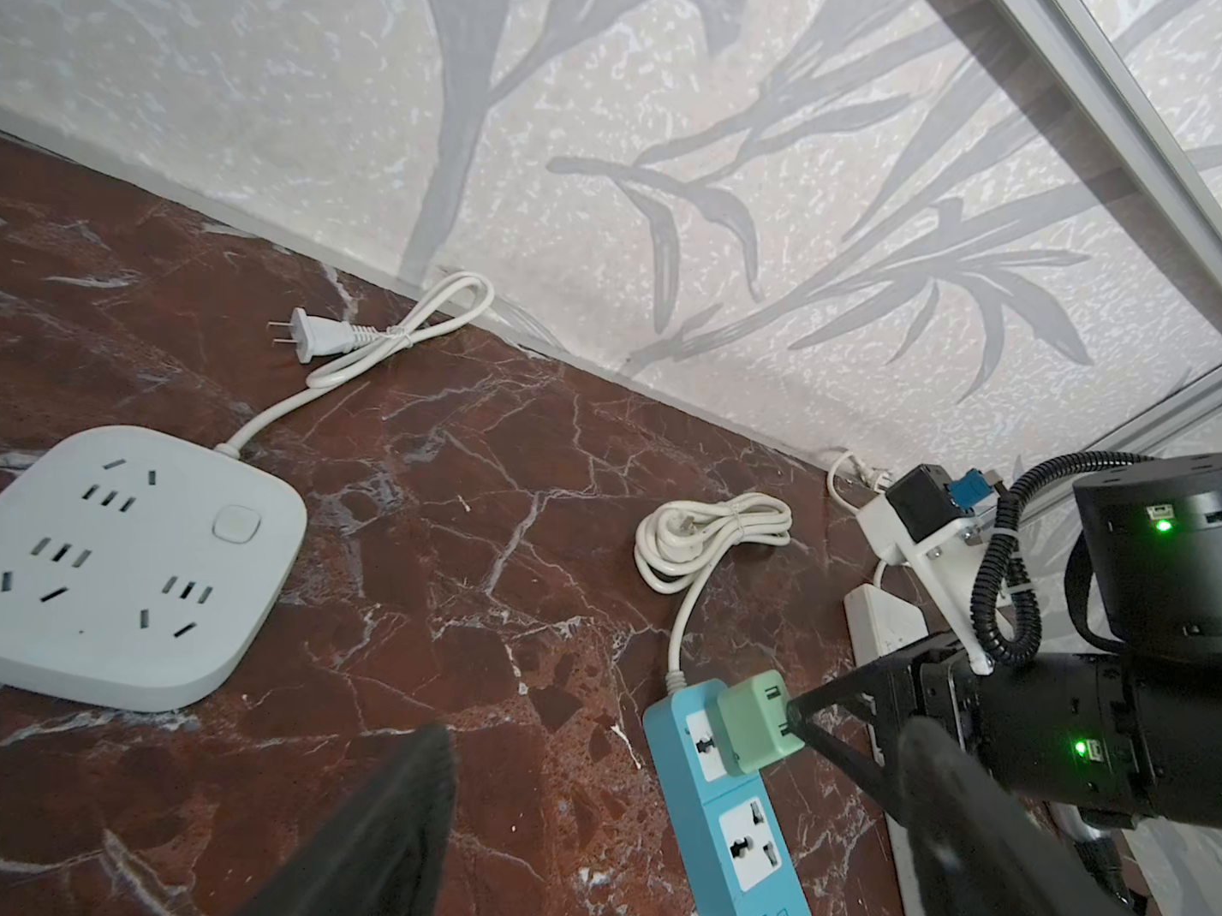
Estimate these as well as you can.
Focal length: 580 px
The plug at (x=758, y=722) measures 3.8 centimetres across.
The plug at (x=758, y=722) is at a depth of 31.8 centimetres.
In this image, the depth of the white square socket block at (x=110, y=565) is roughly 22.7 centimetres.
